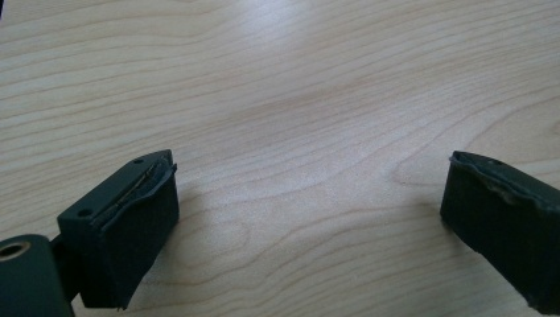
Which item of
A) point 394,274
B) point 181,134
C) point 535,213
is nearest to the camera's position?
point 535,213

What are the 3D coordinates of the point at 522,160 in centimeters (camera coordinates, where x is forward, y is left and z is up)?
(10.9, -9.3, -0.1)

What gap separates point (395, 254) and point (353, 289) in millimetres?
19

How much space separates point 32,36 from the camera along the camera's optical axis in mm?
141

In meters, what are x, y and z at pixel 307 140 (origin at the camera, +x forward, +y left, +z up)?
(0.114, -0.011, 0.007)

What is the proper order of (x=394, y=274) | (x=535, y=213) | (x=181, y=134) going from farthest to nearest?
1. (x=181, y=134)
2. (x=394, y=274)
3. (x=535, y=213)

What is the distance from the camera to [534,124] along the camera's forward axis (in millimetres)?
115

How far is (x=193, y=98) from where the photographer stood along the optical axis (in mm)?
124

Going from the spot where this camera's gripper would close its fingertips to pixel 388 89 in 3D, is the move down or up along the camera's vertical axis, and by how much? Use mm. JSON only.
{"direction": "up", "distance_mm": 38}

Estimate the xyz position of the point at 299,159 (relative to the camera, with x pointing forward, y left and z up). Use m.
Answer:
(0.111, -0.007, 0.000)

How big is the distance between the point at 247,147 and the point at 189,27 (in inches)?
2.94

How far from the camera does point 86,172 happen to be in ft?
0.361

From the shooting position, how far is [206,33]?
0.140 meters

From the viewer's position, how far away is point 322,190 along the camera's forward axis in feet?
0.345

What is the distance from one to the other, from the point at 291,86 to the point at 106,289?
0.097m

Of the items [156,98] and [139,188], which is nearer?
[139,188]

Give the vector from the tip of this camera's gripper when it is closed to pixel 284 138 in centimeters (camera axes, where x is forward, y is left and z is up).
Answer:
(0.1, 0.8, 1.6)

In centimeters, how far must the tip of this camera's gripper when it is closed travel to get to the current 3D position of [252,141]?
2.5

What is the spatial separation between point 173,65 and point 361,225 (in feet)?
0.350

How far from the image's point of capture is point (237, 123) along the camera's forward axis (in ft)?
0.387

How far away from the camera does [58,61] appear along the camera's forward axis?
134 millimetres

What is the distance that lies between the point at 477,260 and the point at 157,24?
170mm

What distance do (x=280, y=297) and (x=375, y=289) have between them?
0.100 feet

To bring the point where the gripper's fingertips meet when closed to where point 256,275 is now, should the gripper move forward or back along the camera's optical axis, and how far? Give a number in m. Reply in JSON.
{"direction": "back", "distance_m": 0.020}

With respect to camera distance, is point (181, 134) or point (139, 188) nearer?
point (139, 188)

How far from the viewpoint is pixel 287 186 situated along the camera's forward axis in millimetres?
106

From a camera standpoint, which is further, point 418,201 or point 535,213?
point 418,201
